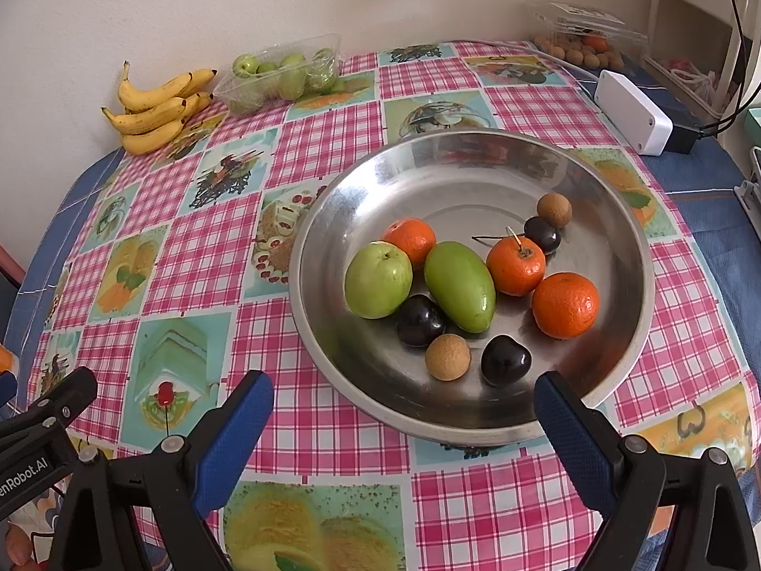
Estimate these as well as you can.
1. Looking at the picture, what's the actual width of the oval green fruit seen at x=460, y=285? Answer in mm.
approximately 33 mm
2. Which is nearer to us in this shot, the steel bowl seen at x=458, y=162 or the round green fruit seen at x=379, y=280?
the round green fruit
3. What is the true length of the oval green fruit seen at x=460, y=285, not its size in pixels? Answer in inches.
approximately 2 in
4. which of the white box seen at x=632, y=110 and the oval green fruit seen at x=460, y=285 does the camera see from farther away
the white box
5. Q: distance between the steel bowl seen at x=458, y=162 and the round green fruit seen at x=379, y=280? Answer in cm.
approximately 14 cm
